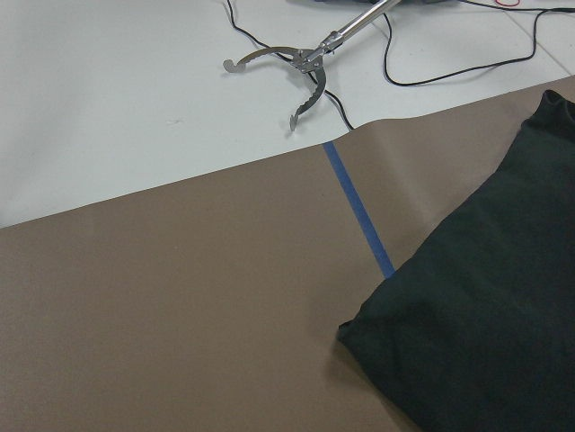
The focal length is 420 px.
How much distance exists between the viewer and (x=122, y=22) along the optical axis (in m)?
0.721

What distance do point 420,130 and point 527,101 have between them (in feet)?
0.402

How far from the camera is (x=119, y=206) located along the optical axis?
38.4cm

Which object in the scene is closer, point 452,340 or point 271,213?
point 452,340

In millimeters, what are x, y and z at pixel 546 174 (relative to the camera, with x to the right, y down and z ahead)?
(227, -39, 365)

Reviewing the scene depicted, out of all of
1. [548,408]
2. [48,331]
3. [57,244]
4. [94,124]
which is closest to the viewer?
[548,408]

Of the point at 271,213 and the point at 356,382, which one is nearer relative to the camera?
the point at 356,382

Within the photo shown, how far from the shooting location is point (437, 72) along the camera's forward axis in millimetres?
616

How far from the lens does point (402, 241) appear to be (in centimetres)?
35.0

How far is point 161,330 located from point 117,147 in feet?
1.091

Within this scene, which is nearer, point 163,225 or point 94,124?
point 163,225

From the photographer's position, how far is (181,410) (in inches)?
11.38

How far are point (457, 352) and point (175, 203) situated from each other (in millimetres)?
262

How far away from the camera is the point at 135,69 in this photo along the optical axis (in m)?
0.652

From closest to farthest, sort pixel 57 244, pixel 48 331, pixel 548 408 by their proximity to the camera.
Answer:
pixel 548 408 < pixel 48 331 < pixel 57 244

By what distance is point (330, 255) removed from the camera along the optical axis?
1.137 ft

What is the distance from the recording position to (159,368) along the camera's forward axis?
305mm

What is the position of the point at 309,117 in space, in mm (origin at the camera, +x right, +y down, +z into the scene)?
(30, -139, 577)

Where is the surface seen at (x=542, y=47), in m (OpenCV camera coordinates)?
(0.387, -0.260, 0.633)

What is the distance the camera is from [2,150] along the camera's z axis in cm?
57.0

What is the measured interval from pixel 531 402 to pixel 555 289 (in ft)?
0.297

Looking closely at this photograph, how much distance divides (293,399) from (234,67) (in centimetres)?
49.9

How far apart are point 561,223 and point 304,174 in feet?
0.724
